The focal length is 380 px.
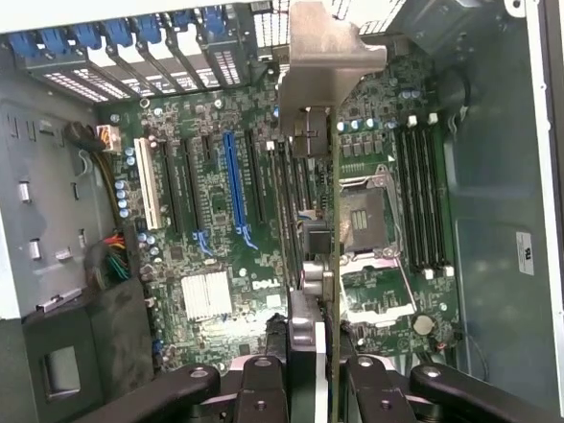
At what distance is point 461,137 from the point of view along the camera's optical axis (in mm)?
335

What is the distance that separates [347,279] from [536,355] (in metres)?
0.166

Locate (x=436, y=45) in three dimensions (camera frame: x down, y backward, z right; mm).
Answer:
(-134, -302, 125)

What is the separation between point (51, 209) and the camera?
10.82 inches

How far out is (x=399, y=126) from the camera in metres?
0.363

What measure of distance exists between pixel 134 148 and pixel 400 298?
0.299 m

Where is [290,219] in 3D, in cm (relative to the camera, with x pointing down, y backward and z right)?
(0.8, -36.7, 0.8)

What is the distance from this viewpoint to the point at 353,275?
37.2 centimetres

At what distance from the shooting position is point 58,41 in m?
0.243

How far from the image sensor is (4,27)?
0.699 feet

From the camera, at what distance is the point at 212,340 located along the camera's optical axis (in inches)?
14.72

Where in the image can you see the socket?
[370, 218]

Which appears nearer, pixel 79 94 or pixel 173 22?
pixel 173 22

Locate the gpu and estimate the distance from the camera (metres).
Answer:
(313,88), 0.115 metres

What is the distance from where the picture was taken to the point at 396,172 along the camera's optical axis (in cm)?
36.9

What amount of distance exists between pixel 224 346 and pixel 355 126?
9.87 inches

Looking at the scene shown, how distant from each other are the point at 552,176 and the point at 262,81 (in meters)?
0.253

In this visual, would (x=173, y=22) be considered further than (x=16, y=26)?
Yes

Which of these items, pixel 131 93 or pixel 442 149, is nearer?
pixel 131 93
